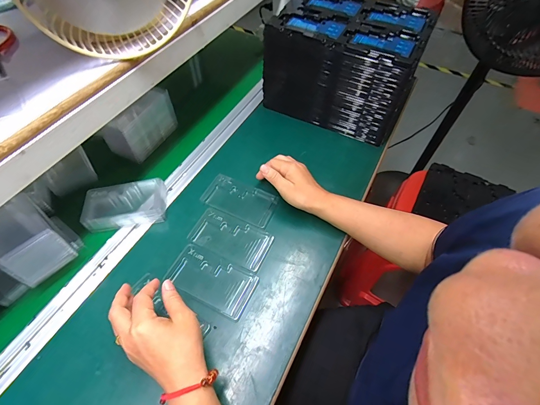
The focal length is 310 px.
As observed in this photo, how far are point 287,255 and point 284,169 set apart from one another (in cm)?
14.2

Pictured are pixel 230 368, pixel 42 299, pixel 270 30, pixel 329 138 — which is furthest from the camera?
pixel 329 138

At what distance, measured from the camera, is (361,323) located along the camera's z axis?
1.772 feet

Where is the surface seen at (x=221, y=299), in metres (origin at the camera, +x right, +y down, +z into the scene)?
(-0.071, 0.141, 0.447)

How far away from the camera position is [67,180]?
0.549m

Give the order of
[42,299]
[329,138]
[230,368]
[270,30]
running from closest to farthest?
1. [230,368]
2. [42,299]
3. [270,30]
4. [329,138]

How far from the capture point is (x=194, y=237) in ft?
1.628

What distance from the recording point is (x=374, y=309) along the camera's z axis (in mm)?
573

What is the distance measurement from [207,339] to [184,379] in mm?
102

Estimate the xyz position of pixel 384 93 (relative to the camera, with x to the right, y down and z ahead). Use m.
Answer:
(0.203, -0.194, 0.543)

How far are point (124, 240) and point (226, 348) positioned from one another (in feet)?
0.807

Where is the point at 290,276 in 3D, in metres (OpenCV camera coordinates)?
(0.032, 0.114, 0.472)

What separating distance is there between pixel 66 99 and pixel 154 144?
0.281 metres

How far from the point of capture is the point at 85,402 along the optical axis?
1.213 ft

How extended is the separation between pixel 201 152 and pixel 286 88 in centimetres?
22.0

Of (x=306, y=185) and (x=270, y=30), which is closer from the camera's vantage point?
(x=306, y=185)

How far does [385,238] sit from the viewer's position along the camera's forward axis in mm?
474

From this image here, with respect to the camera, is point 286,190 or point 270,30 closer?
point 286,190

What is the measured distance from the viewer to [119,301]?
361mm

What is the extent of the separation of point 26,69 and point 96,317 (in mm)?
338

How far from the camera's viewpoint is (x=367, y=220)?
481 millimetres

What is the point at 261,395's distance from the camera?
38.1 centimetres

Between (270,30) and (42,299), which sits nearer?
(42,299)
